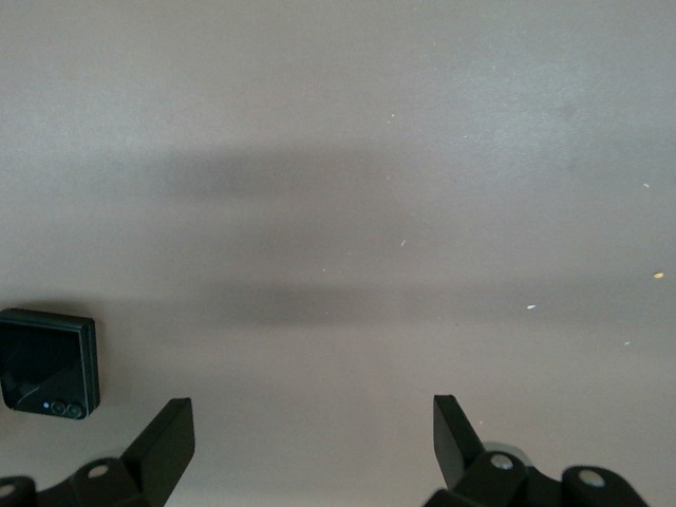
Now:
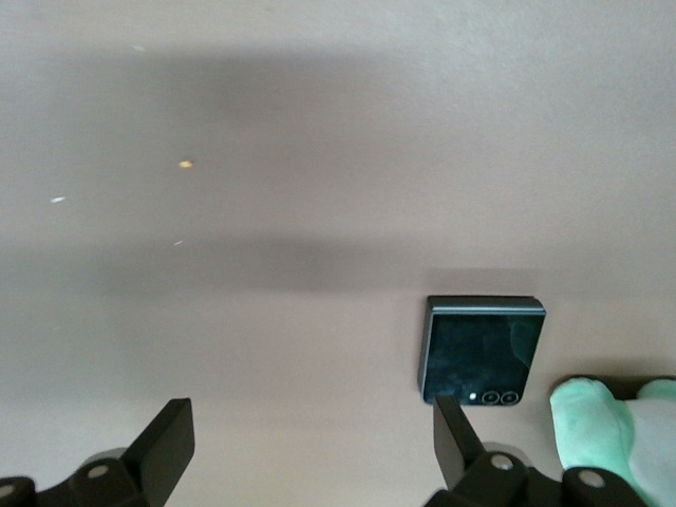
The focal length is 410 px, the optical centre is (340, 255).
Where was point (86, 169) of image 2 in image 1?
[566, 281]
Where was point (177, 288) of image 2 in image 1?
[614, 384]
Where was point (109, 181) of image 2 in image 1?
[583, 290]
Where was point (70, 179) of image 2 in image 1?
[548, 289]
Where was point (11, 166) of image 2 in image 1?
[501, 280]
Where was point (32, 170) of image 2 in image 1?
[517, 283]
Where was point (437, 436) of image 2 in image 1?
on the gripper
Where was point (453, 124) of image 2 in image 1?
out of view
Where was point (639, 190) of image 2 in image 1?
out of view
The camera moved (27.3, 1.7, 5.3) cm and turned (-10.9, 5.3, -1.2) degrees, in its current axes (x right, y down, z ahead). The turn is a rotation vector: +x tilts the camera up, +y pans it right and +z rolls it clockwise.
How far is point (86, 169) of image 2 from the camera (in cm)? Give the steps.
Match in image 1: (566, 281)
Lens distortion: small
Without the rotation = (566, 281) rotated by (10.9, -5.3, 1.2) degrees = (520, 207)
Parallax in x = 520 − 86 = 434 px
Pixels from centre = 520 − 340 = 180 px
Depth = (focal length × move right − pixels from centre × move ahead) / parallax = (410 × 27.3 − 180 × 5.3) / 434 = (11193 − 954) / 434 = 10239 / 434 = 23.6 cm
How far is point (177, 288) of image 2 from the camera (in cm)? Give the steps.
Match in image 1: (614, 384)
Lens distortion: small
Without the rotation = (614, 384) rotated by (10.9, -5.3, 1.2) degrees = (551, 302)
Parallax in x = 551 − 177 = 374 px
Pixels from centre = 551 − 340 = 211 px
Depth = (focal length × move right − pixels from centre × move ahead) / parallax = (410 × 27.3 − 211 × 5.3) / 374 = (11193 − 1118.3) / 374 = 10074.7 / 374 = 26.9 cm
